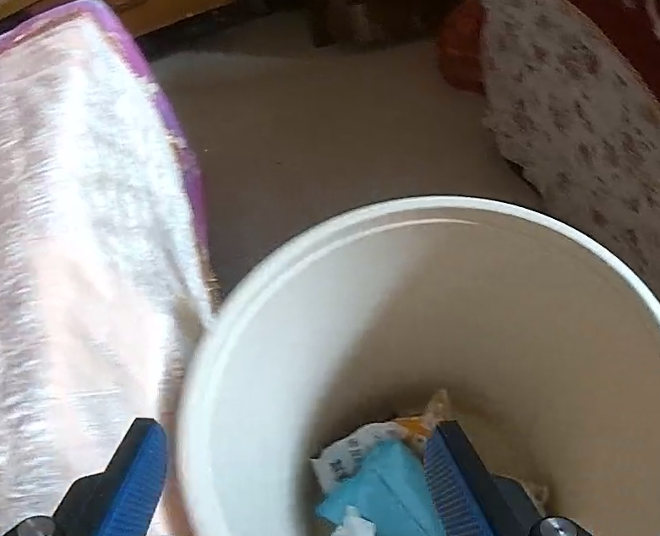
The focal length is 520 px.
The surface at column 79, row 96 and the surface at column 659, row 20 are 49.6 cm apart.
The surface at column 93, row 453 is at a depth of 16.4 cm.
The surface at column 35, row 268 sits 20.9 cm from the camera.
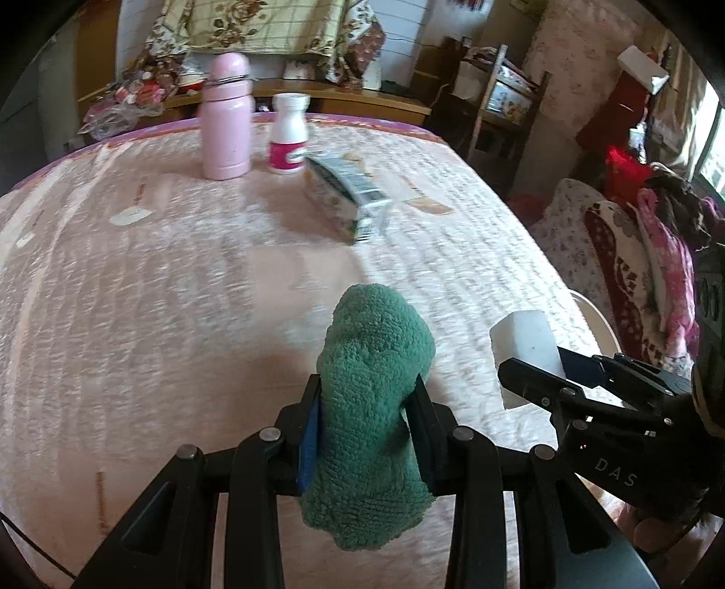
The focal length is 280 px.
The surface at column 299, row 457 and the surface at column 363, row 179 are 24.4 cm apart.
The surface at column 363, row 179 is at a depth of 24.6 cm.
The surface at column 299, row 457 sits 6.9 cm from the camera.
